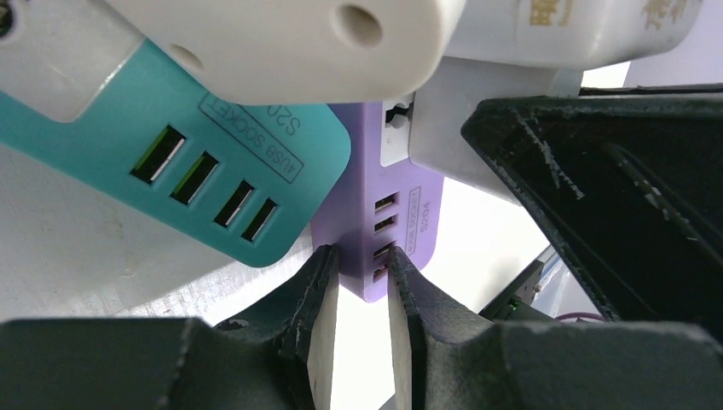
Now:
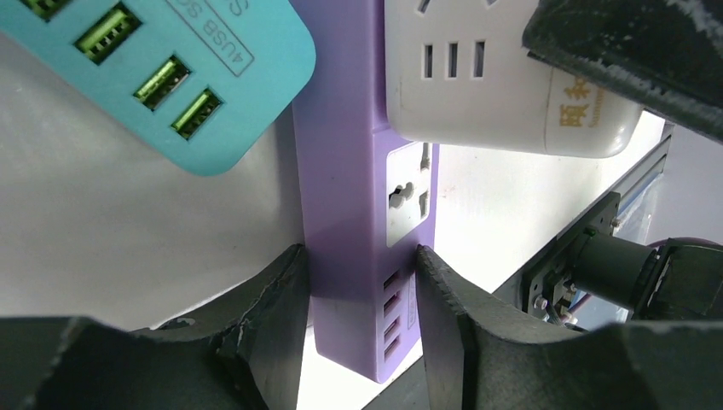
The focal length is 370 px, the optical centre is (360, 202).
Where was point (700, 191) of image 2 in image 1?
hidden
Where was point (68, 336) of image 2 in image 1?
on the gripper
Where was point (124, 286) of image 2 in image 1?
out of view
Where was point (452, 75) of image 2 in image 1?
moved
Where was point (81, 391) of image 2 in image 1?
on the gripper
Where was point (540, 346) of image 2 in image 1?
on the gripper
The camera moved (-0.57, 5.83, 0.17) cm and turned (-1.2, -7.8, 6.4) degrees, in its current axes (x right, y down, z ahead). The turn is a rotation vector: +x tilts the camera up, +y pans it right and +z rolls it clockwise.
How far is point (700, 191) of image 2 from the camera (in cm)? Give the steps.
Same point in image 1: hidden, so can't triangulate
Depth by eye ≈ 53.1 cm
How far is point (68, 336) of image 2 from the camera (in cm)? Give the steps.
Same point in image 1: it moves with the camera, so can't triangulate
Depth by eye ≈ 3.3 cm
